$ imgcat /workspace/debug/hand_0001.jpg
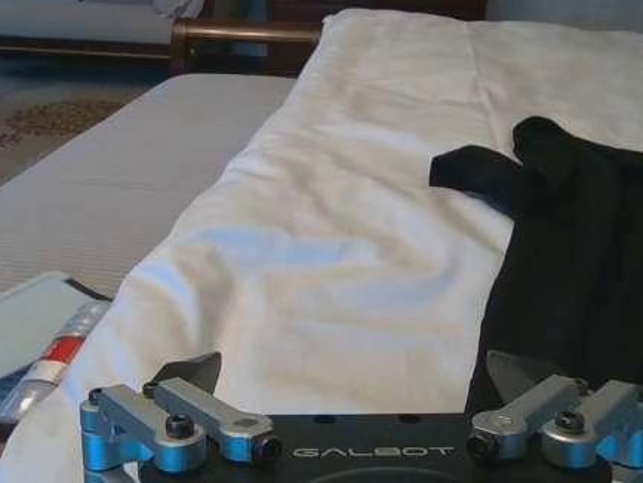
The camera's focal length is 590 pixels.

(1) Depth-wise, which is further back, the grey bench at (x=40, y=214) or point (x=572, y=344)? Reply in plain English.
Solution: Seen from the camera, of the grey bench at (x=40, y=214) and point (x=572, y=344) the further one is the grey bench at (x=40, y=214).
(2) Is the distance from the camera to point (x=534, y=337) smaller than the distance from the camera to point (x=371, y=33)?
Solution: Yes
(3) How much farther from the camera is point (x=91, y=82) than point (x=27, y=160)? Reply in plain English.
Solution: Relative to point (x=27, y=160), point (x=91, y=82) is further back by 100 centimeters.
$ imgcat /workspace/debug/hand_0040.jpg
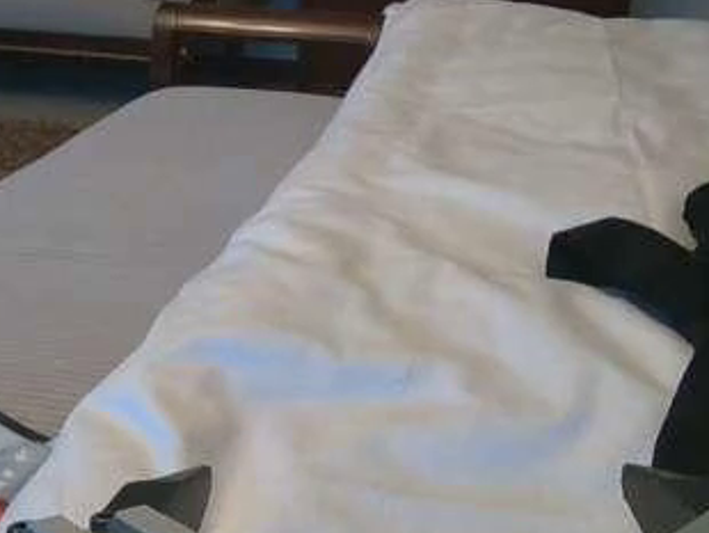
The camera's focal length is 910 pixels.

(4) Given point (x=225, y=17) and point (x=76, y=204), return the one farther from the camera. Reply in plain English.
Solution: Depth comparison of point (x=225, y=17) and point (x=76, y=204): the farther is point (x=225, y=17).
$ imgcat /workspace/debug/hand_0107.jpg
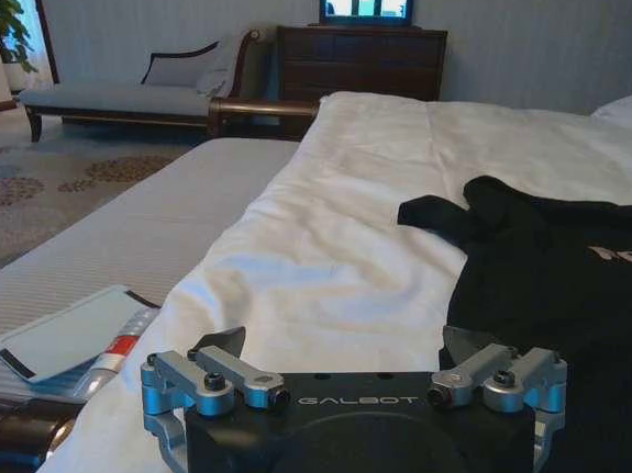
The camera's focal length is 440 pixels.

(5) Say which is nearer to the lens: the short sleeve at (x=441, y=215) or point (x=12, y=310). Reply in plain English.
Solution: From the camera's viewpoint, the closer of the short sleeve at (x=441, y=215) and point (x=12, y=310) is the short sleeve at (x=441, y=215).
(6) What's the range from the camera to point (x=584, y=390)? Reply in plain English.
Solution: From the lens, point (x=584, y=390) is about 32 centimeters away.
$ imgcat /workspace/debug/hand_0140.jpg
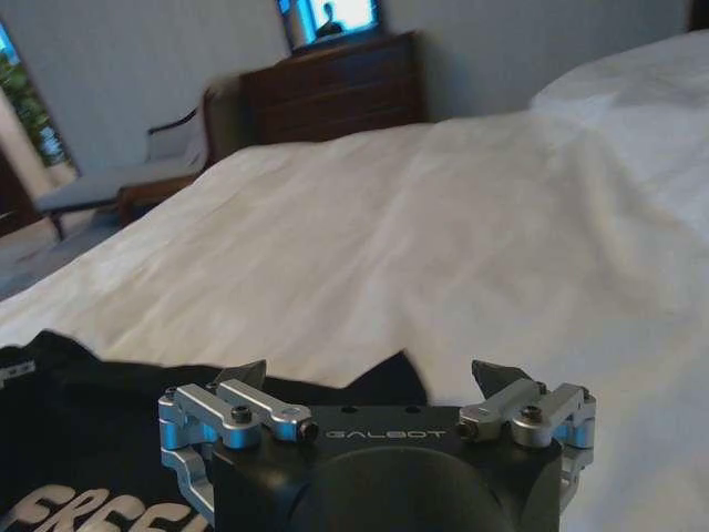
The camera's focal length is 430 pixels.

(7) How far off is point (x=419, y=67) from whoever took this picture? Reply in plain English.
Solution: From the lens, point (x=419, y=67) is about 258 centimeters away.
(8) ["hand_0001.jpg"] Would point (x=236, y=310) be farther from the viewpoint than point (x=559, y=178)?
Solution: No
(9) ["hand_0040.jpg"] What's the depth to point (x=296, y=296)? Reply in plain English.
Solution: Measured from the camera, point (x=296, y=296) is 53 centimeters away.
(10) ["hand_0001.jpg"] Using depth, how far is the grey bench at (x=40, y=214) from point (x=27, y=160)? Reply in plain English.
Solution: Straight-line distance, the grey bench at (x=40, y=214) to point (x=27, y=160): 162 centimeters.
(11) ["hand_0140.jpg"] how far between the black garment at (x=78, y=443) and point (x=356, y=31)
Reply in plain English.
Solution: The Euclidean distance from the black garment at (x=78, y=443) to point (x=356, y=31) measures 314 centimeters.
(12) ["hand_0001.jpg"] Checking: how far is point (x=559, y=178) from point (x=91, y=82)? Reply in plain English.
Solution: Point (x=91, y=82) lies at a distance from point (x=559, y=178) of about 327 centimeters.
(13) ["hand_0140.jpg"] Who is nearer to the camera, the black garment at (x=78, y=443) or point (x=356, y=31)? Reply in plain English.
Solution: Of the black garment at (x=78, y=443) and point (x=356, y=31), the one in front from the camera's view is the black garment at (x=78, y=443).
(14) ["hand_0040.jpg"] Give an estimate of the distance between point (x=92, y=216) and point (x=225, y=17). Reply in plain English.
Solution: The Euclidean distance from point (x=92, y=216) to point (x=225, y=17) measures 81 centimeters.
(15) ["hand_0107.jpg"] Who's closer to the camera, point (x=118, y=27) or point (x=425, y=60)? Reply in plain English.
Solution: Of point (x=118, y=27) and point (x=425, y=60), the shallower in depth is point (x=425, y=60).
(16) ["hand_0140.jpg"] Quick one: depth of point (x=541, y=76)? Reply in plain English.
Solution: Point (x=541, y=76) sits 286 centimeters from the camera.
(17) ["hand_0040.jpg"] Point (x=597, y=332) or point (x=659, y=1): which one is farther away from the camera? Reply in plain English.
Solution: Of the pair point (x=597, y=332) and point (x=659, y=1), the one farther out is point (x=659, y=1).
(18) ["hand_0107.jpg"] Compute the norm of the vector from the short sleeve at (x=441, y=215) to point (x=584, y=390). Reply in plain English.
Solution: The estimated distance from point (x=584, y=390) to the short sleeve at (x=441, y=215) is 26 centimeters.
